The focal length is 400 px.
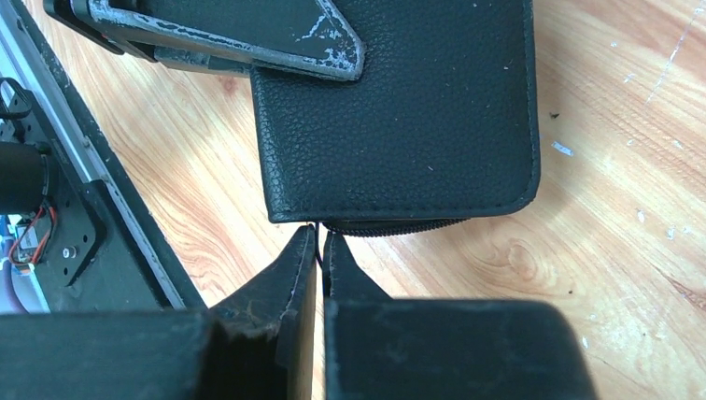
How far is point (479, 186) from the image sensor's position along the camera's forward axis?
13.7 centimetres

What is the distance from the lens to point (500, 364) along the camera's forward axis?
0.03 meters

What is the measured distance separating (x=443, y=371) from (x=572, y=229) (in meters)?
0.16

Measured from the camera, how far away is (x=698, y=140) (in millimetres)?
149

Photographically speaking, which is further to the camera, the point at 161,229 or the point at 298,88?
the point at 161,229

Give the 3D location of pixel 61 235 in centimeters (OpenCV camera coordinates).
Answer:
(-25.0, 3.1, 33.3)

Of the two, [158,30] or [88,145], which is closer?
[158,30]

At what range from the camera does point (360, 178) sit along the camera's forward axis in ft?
0.45

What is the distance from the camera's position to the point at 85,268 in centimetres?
32.6

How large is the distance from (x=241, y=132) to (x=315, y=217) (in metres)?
0.14

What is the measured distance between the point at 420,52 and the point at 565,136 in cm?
7.6

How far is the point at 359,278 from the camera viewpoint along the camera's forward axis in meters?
0.10

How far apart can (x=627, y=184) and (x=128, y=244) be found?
1.053 feet

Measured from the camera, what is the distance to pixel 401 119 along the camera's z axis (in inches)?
5.39

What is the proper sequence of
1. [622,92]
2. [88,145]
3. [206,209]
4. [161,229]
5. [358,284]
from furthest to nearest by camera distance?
1. [88,145]
2. [161,229]
3. [206,209]
4. [622,92]
5. [358,284]

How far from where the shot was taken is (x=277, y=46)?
0.413ft

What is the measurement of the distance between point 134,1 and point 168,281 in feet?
0.73

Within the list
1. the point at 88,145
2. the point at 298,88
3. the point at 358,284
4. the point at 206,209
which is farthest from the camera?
the point at 88,145

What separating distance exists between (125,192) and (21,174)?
0.299ft

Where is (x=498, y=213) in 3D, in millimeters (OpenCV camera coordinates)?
(50, 5, 139)

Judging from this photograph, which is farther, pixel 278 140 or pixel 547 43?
pixel 547 43

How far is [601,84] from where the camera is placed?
0.16 meters

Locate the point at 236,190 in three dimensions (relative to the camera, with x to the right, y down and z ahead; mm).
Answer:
(-74, -6, 252)
